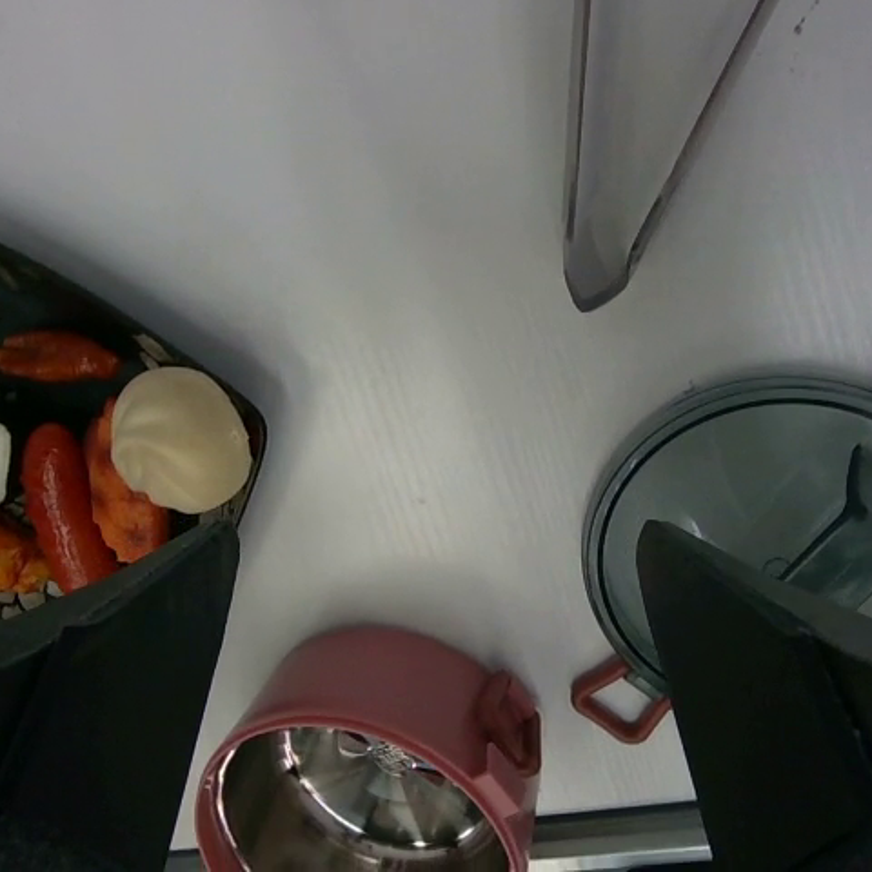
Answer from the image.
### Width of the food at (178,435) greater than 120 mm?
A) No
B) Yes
A) No

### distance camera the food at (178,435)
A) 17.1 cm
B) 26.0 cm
B) 26.0 cm

